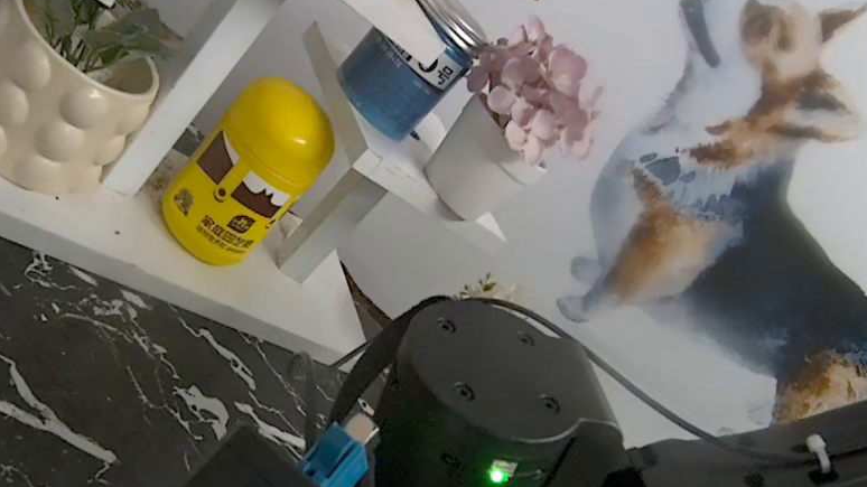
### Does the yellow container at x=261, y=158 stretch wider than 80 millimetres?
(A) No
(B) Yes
(A)

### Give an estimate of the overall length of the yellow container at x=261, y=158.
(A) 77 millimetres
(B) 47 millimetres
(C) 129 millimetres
(C)

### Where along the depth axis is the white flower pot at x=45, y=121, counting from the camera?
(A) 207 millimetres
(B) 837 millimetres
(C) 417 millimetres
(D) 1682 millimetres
(C)

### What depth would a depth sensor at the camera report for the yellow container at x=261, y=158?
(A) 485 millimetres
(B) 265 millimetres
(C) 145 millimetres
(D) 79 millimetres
(A)

